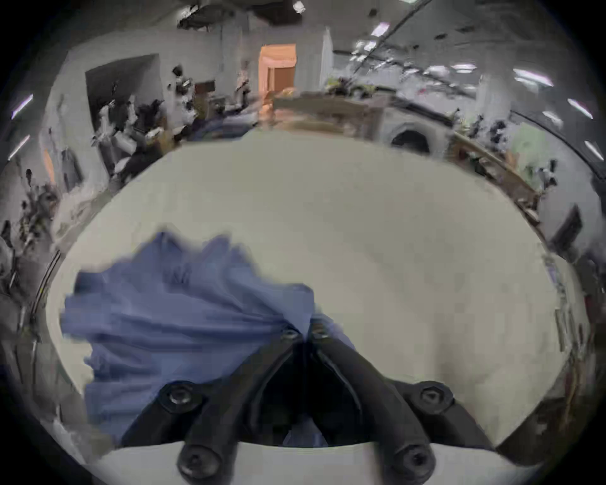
closer one (the spot at (201, 346), the spot at (353, 323)): spot at (201, 346)
nearer of the spot at (256, 191) and the spot at (356, 226): spot at (356, 226)
the spot at (416, 251) depth (metres): 0.292
the spot at (279, 143) depth from viewpoint (metres): 0.628
distance from the spot at (256, 191) to the spot at (164, 228) (metres): 0.212
